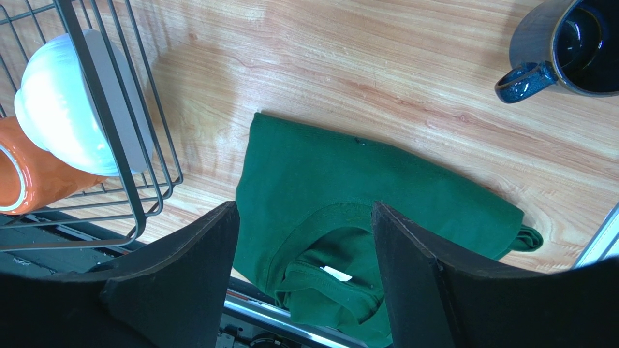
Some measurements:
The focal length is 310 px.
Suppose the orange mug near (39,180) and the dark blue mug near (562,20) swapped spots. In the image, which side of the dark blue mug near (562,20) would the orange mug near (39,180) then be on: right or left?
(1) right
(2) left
1

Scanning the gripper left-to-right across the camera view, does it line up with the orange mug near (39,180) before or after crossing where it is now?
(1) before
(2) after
1

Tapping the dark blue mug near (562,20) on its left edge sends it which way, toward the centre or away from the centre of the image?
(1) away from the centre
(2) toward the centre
1

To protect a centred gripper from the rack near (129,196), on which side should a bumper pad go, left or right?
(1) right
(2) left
2

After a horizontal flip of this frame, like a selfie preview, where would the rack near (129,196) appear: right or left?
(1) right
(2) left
1

